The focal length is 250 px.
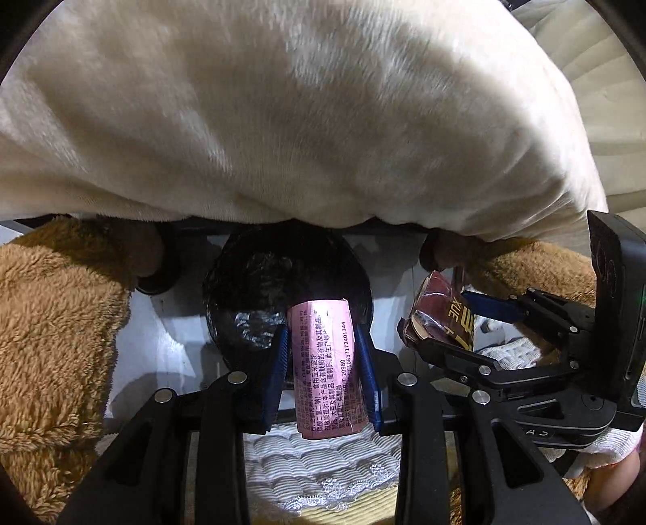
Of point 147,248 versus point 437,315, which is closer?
point 437,315

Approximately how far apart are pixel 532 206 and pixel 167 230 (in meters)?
0.439

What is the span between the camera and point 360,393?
9.8 cm

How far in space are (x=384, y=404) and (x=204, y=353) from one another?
0.443 meters

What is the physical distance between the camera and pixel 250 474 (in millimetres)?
203

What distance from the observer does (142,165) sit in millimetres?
67

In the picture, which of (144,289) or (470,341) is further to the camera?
(144,289)

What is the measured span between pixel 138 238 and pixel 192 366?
0.962 ft

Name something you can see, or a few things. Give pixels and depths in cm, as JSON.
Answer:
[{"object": "black-lined trash bin", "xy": [250, 283], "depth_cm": 42.8}, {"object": "red packet", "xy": [440, 319], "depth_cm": 14.7}, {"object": "pink printed wrapper", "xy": [325, 364], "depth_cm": 9.8}]

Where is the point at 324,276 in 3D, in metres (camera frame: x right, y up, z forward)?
(-0.001, -0.012, 0.463)

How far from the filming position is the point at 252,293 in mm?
428

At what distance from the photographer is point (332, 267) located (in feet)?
1.432

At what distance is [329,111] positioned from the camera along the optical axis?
0.211ft

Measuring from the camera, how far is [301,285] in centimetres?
46.3

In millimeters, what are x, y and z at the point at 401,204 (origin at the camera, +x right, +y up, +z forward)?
(51, 43, 156)

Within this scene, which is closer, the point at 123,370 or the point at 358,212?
the point at 358,212

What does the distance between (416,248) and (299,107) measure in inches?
23.40

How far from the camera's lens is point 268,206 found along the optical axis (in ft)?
0.426
